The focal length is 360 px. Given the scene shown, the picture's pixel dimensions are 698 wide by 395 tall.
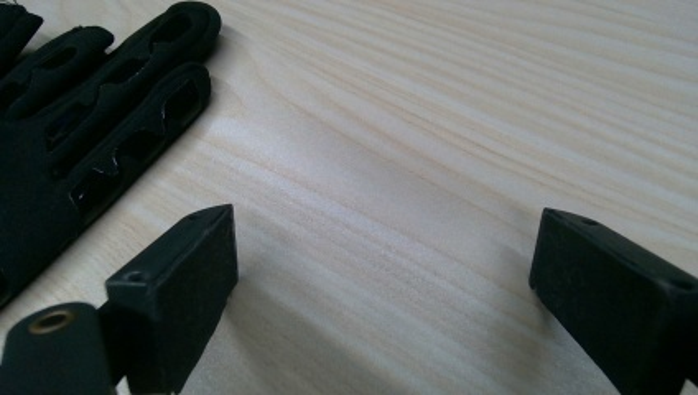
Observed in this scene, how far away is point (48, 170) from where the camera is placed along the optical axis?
0.354 feet

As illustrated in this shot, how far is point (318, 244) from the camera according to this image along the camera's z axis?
0.108 meters

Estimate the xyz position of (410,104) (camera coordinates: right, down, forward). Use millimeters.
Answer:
(24, -35, 134)

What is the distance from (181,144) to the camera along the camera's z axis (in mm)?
125

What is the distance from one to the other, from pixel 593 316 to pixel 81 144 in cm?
14.7

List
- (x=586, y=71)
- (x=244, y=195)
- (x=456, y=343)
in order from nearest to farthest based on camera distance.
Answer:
(x=456, y=343) < (x=244, y=195) < (x=586, y=71)

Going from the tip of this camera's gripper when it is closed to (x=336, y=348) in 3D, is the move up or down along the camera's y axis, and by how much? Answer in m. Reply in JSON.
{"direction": "down", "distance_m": 0.032}

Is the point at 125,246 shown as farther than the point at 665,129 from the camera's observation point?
No

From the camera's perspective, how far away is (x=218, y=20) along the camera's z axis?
137 millimetres

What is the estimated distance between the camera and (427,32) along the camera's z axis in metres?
0.152

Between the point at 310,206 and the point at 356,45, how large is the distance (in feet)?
0.250

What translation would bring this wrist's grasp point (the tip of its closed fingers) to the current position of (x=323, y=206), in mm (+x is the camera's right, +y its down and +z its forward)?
(-17, -6, 2)

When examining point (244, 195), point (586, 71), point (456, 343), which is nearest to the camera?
point (456, 343)

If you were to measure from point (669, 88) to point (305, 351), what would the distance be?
0.165m

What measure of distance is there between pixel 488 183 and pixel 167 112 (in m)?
0.110

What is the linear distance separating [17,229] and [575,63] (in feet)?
0.660

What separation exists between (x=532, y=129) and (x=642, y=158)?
1.48 inches

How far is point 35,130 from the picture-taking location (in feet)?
0.375

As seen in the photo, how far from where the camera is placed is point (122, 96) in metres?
0.119

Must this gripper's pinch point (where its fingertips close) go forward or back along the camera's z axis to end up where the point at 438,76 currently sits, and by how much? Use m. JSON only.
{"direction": "forward", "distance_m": 0.028}

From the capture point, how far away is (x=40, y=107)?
0.121 meters

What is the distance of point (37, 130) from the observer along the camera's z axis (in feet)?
0.375

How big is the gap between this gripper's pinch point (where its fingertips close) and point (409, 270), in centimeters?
1.8

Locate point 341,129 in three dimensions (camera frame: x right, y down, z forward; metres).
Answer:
(-0.002, -0.025, 0.128)

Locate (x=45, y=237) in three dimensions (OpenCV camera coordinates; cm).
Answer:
(-8.7, 1.1, 10.2)

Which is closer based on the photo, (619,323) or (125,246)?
(619,323)

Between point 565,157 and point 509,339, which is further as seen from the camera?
point 565,157
